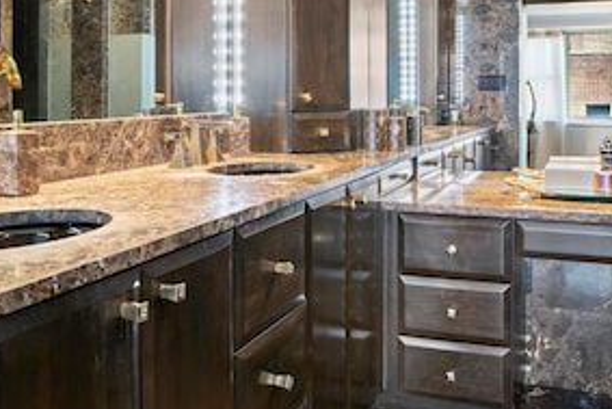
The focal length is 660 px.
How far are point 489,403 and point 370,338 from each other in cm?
48

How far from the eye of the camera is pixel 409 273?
2.54m

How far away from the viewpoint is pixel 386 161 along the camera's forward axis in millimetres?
2693

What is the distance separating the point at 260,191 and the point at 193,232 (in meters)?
0.51

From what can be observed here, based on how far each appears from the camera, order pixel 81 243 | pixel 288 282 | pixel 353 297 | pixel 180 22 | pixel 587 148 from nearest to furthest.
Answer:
pixel 81 243
pixel 288 282
pixel 353 297
pixel 180 22
pixel 587 148

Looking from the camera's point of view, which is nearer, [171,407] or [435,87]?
[171,407]

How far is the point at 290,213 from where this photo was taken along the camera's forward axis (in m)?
1.81

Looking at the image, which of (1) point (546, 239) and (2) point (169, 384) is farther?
(1) point (546, 239)

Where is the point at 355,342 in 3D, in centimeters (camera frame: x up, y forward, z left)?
(-46, 236, -17)

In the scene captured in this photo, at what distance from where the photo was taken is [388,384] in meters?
2.63

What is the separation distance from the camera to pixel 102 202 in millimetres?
1614

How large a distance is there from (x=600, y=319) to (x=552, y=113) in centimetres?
171

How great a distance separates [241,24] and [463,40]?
2064 millimetres

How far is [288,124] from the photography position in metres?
2.81

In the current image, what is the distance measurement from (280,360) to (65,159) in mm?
873

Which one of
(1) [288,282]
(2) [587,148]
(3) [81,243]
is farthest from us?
(2) [587,148]

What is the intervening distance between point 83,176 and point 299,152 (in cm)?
104

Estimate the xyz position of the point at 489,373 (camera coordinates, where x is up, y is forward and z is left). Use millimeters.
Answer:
(-591, 2485, -662)

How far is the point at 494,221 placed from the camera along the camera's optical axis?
2410mm

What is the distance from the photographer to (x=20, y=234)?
58.4 inches

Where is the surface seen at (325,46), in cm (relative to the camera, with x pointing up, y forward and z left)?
(71, 288, -9)

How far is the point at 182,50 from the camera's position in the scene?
9.10 ft

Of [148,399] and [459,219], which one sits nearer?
[148,399]
